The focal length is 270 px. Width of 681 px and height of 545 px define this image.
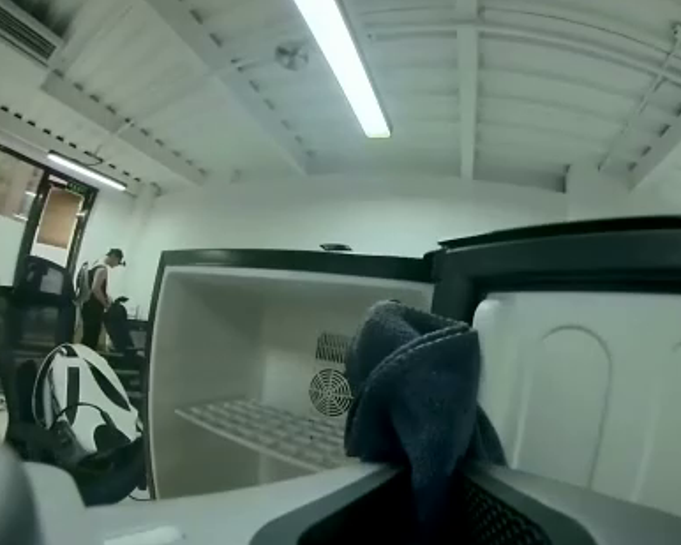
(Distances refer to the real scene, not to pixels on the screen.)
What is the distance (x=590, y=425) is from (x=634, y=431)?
2.0 cm

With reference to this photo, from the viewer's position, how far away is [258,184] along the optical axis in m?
3.478

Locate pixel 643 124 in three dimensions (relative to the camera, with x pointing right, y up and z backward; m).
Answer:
(1.963, 1.262, -1.047)

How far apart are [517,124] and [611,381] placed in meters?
2.374

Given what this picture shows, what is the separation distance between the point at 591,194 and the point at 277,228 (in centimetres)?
313.6

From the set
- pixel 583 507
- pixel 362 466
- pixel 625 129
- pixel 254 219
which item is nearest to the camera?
pixel 583 507

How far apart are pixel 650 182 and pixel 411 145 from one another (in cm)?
216.5

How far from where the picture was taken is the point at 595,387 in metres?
0.070

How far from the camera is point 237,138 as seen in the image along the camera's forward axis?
9.869 ft

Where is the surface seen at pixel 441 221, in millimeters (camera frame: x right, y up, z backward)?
(894, 496, -2342)

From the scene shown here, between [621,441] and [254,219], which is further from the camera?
[254,219]

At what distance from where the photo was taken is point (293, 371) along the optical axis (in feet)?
1.588

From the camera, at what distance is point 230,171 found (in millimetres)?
3782

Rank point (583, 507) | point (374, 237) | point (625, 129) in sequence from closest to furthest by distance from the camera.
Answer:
1. point (583, 507)
2. point (625, 129)
3. point (374, 237)

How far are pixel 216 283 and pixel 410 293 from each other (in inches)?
11.13

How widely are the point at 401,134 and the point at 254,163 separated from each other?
1.923 m

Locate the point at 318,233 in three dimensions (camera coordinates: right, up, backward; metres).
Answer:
(-0.229, 0.396, -2.865)

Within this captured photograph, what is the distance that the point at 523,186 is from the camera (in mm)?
2112

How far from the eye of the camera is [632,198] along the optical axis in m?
1.452

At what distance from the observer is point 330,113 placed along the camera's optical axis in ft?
7.778

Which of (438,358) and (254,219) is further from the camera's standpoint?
(254,219)

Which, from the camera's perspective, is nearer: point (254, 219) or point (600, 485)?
point (600, 485)

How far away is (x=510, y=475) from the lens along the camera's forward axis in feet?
0.197
